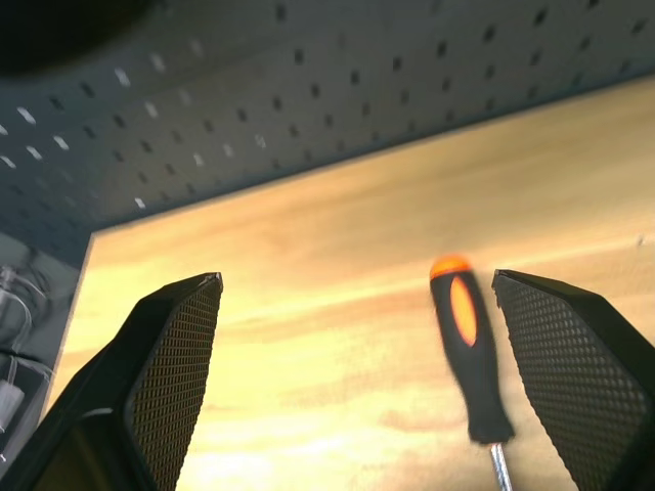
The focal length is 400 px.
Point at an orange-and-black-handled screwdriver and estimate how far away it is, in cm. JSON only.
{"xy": [470, 349], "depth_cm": 18.7}
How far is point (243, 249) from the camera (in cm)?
28.5
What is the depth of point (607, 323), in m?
0.070
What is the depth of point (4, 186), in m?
0.306
